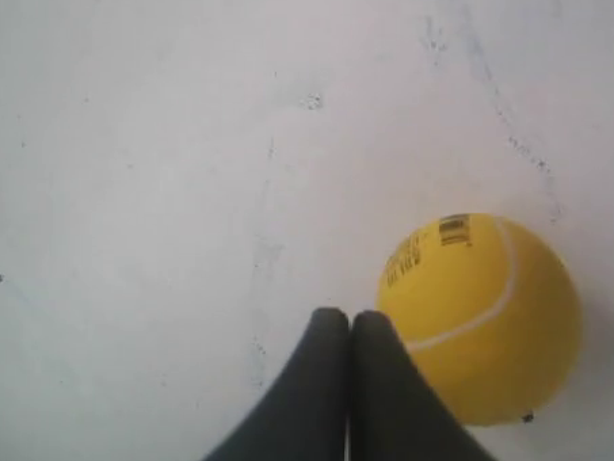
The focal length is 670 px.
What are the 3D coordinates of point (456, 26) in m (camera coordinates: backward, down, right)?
(-0.222, -0.070, 0.051)

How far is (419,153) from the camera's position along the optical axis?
9.04 inches

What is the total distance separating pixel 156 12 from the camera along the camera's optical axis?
0.881 ft

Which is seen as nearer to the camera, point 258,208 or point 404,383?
point 404,383

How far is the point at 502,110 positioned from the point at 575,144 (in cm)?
2.6

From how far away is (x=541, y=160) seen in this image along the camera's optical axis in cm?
21.3

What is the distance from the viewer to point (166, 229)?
0.895ft

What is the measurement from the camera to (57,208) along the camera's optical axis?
293 millimetres

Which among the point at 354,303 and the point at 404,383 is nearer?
the point at 404,383

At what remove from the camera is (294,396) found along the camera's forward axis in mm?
88

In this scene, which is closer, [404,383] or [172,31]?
[404,383]

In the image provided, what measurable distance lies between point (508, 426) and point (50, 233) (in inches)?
7.88

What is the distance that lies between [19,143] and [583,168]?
0.761ft

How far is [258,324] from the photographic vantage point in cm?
25.8

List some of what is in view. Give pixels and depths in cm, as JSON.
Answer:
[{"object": "yellow tennis ball", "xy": [481, 316], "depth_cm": 15.9}]

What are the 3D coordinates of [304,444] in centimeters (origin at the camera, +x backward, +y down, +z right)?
(-7.7, 2.4, 0.0)

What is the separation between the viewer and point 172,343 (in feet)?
0.899

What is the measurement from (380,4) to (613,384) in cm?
14.8
